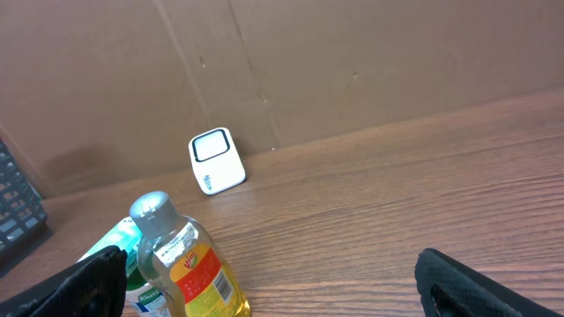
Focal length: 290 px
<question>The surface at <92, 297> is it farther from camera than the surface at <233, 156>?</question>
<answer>nope</answer>
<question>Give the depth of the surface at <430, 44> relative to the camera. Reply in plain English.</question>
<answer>Close to 510 mm.</answer>
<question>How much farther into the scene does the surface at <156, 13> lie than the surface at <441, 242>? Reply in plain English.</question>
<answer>About 268 mm further away.</answer>
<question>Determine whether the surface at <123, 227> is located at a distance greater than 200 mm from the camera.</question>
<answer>yep</answer>
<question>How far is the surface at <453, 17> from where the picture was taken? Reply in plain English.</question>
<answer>Estimated at 485 mm.</answer>
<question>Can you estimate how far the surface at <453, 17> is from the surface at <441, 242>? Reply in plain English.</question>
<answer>Looks like 401 mm.</answer>
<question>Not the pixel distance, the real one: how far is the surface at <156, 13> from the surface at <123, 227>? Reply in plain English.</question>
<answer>It's about 456 mm.</answer>
